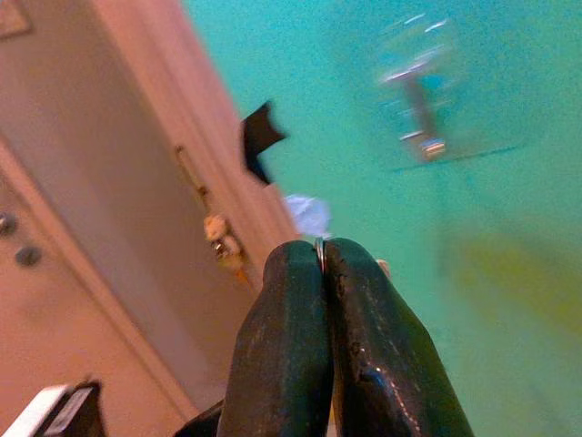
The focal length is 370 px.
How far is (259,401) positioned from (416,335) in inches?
1.13

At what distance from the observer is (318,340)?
61 mm

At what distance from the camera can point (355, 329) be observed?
2.46 inches

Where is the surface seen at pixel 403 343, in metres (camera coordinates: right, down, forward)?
(0.019, 0.021, 0.061)

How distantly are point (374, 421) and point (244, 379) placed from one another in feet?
0.07

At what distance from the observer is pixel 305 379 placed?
0.06 meters

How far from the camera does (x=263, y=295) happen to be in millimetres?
72

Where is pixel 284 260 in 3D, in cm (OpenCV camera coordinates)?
(-0.1, 1.0, 7.9)

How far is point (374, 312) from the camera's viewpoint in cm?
6.5

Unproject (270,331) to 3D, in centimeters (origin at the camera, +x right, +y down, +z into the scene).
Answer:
(-0.3, 2.0, 6.2)

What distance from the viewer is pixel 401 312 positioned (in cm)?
6.6

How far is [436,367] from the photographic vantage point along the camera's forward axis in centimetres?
6.1

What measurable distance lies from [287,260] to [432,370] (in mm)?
34

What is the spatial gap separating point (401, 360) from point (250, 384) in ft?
0.08

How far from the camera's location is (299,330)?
61mm

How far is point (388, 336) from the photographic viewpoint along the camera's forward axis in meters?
0.06
